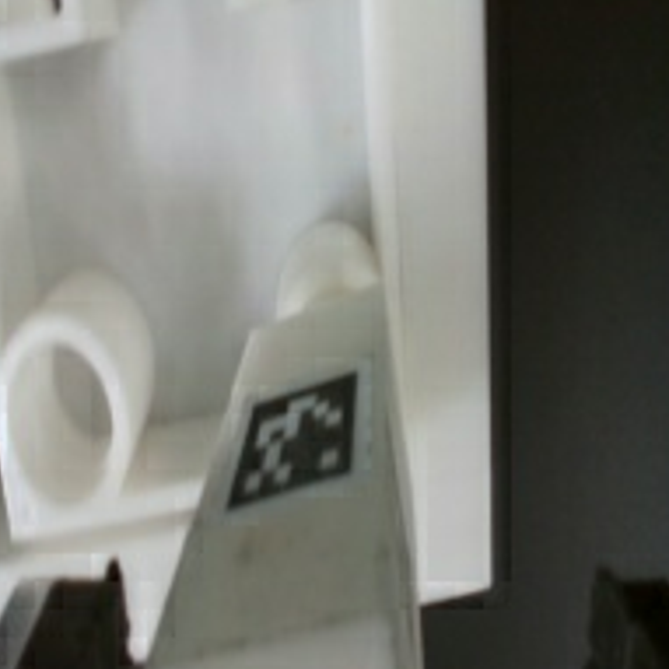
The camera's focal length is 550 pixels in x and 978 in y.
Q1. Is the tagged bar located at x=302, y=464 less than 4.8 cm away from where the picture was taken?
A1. no

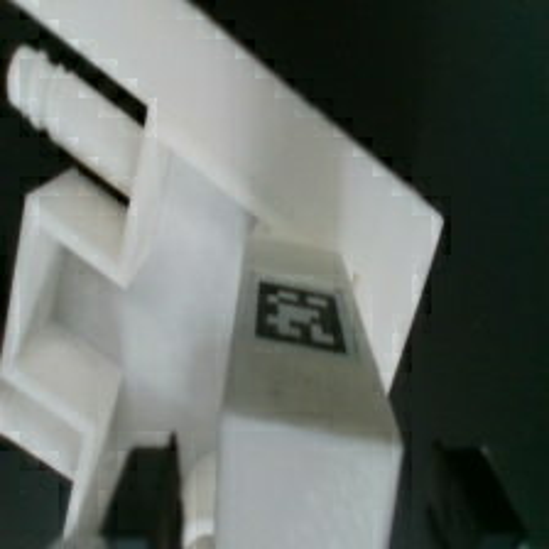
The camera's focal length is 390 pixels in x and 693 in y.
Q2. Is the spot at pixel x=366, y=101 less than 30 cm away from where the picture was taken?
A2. yes

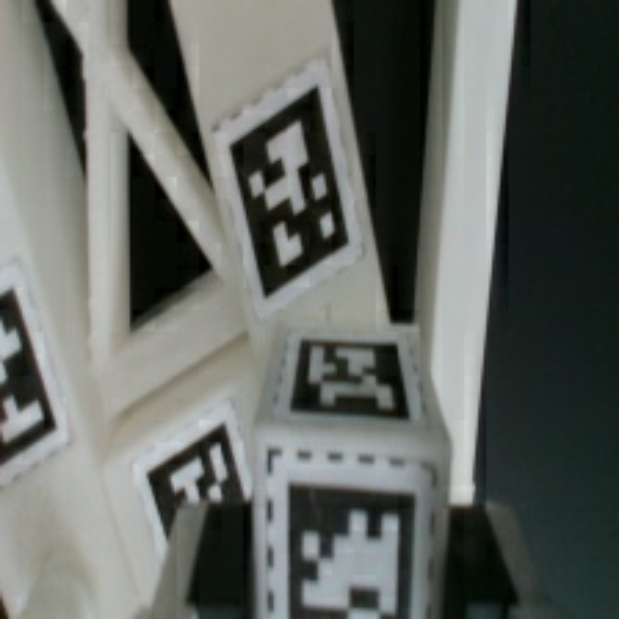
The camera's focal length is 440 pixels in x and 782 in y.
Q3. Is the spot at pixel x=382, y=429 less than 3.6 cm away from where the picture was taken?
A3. no

